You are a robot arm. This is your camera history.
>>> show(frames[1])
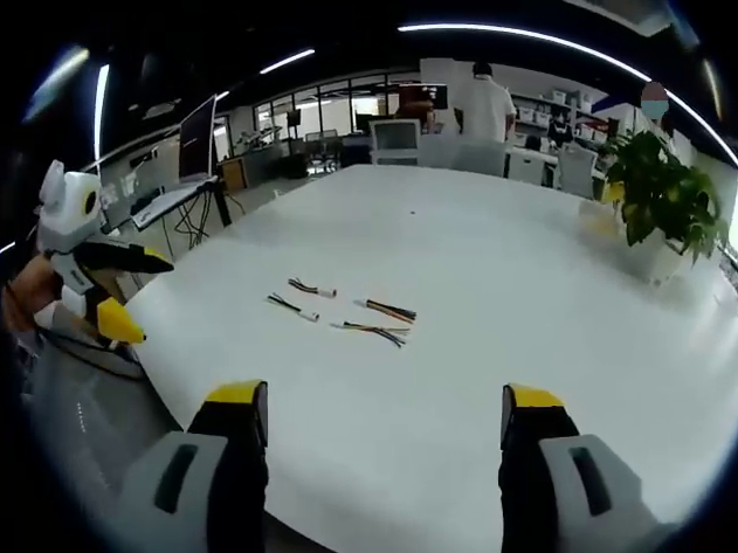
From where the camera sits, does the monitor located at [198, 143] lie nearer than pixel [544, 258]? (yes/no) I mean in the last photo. No
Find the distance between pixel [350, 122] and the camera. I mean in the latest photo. Depth: 496.1 cm.
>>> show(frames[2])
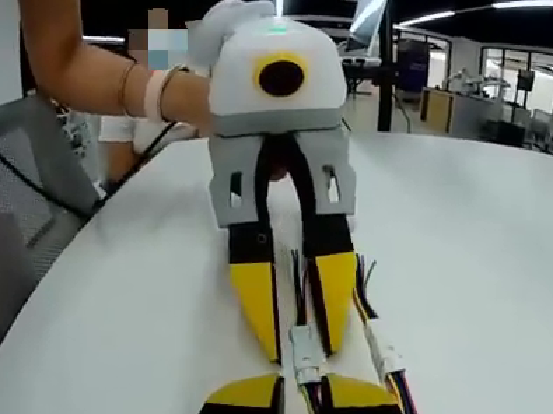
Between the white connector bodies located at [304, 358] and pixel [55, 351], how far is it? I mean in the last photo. I get 15.3 cm.
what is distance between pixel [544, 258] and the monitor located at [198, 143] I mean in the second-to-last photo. About 93.0 cm, straight-line.
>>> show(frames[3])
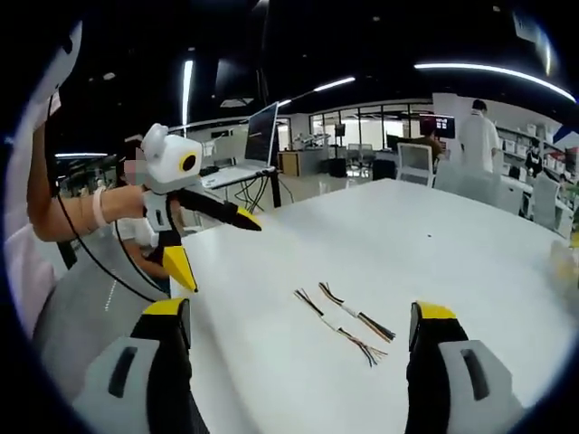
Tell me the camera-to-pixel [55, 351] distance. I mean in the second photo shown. 12.8 cm or so.
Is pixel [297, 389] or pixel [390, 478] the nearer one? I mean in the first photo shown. Pixel [390, 478] is the nearer one.
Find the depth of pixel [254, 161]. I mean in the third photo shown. It's 75.6 cm away.
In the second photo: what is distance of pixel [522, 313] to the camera Somewhere near 13.4 cm.
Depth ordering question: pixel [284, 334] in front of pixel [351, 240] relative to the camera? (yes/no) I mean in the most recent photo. Yes
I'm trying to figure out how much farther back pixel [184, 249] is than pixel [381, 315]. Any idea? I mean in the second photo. Roughly 7.0 cm farther from the camera.
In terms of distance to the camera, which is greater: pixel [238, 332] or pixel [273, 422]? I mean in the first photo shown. That would be pixel [238, 332].
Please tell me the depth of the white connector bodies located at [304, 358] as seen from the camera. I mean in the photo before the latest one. Depth: 12.8 cm.
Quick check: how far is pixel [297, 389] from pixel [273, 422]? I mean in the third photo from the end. Straight line: 4.5 cm.
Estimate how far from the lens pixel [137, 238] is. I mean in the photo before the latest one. Looks like 24.2 cm.
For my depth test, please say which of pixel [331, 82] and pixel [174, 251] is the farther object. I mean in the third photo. Probably pixel [331, 82].
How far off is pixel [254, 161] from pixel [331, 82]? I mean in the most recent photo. Approximately 460.3 cm.
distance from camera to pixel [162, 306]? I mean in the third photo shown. Pixel [162, 306] sits about 7.9 cm away.
